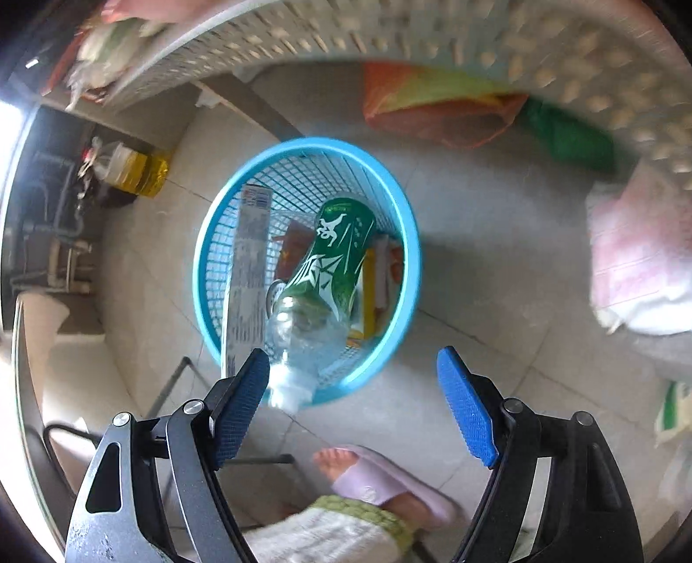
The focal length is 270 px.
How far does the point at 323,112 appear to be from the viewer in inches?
19.37

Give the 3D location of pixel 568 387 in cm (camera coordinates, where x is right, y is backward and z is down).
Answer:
(34.6, -28.4, 16.6)

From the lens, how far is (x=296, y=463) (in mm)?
453

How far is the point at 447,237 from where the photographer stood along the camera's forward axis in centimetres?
38.6

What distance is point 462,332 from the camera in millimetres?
366

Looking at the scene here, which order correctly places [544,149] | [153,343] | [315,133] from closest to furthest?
[544,149] < [315,133] < [153,343]

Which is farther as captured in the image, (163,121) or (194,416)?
(163,121)

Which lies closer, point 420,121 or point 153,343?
point 420,121

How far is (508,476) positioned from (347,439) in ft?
1.453

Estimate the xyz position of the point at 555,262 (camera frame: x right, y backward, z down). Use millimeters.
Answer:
(319, -315, -29)

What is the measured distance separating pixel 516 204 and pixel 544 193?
0.191ft

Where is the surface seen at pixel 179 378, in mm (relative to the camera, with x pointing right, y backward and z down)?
(-476, -617, 274)

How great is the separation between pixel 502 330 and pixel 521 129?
1.125 ft

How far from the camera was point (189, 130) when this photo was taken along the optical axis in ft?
2.374

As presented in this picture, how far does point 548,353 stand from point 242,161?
742 mm

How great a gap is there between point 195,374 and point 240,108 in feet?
2.023

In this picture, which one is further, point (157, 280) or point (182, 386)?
point (157, 280)

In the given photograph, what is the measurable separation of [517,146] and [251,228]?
426 mm

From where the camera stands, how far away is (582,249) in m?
0.295

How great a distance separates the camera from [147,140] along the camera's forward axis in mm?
639

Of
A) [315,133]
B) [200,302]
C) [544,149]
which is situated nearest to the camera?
[200,302]

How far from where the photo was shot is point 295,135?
1.528ft

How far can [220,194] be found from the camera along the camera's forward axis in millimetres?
298
